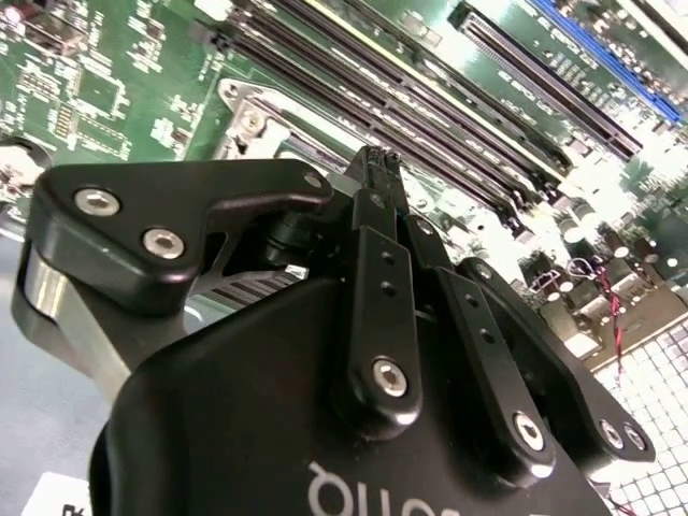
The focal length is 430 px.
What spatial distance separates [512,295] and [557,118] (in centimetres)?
8.7

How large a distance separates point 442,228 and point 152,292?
153mm

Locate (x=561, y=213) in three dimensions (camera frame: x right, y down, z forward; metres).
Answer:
(0.101, -0.020, 0.194)

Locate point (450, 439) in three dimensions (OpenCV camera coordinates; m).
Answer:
(0.019, 0.032, 0.073)

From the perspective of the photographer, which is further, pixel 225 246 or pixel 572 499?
pixel 225 246

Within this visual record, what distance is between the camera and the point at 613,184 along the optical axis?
7.27 inches

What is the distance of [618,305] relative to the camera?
0.682 feet

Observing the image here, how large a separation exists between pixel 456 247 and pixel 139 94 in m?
0.154

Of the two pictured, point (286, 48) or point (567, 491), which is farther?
point (286, 48)

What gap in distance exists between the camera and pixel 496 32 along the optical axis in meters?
0.145

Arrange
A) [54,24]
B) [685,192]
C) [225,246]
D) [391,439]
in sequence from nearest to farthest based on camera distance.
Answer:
1. [391,439]
2. [225,246]
3. [54,24]
4. [685,192]

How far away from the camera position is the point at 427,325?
0.099m

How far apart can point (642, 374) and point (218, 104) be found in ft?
0.713

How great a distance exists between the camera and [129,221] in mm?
74

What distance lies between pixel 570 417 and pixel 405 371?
0.158 ft

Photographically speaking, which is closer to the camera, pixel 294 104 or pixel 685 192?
pixel 294 104

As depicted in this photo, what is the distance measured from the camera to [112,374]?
6.8 cm

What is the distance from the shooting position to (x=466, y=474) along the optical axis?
0.226ft

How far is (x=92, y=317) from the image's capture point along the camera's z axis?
7.0cm

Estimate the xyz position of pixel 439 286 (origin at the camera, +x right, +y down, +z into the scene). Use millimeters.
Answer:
(24, 7, 104)

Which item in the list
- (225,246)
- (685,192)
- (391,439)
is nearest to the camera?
(391,439)

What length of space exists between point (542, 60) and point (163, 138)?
15.2 cm

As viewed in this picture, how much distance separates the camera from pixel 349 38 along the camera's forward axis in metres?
0.149
